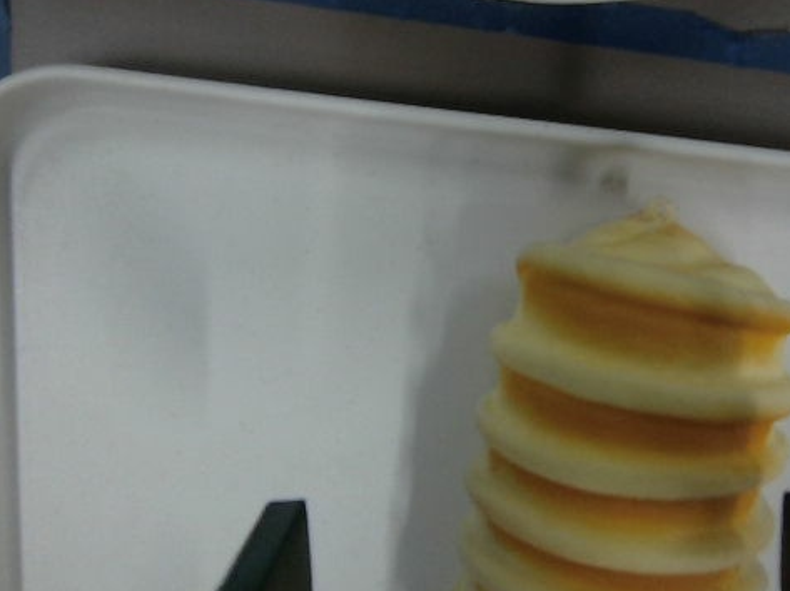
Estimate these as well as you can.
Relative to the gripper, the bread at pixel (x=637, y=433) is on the right.
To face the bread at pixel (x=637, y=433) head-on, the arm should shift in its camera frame up.
